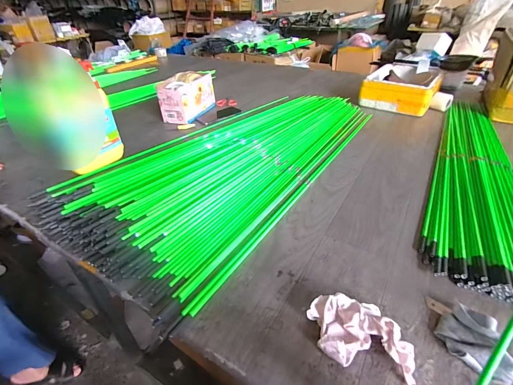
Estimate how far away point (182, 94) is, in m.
0.984
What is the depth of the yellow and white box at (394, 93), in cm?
107.7
